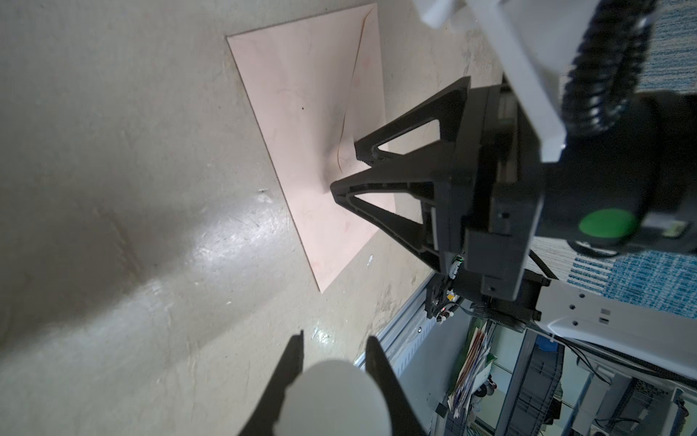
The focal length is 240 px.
1. In terms of distance from the camera, does the white glue stick located at (331, 400) exceed pixel (370, 100)?
No.
2. Is the camera closer to pixel (60, 319) than to pixel (152, 336)?
Yes.
3. how far away is pixel (66, 208) from the camera in this shot
82 millimetres.
4. Is it the case that pixel (386, 214) lies farther from the camera than pixel (100, 354)?
Yes.
5. depth of pixel (193, 372)
129 millimetres.
6. If I drew a straight line from pixel (66, 208) to the white glue stick located at (331, 400), how long would it be?
102 millimetres.
7. what is distance between pixel (152, 336) and pixel (370, 100)
185 millimetres.
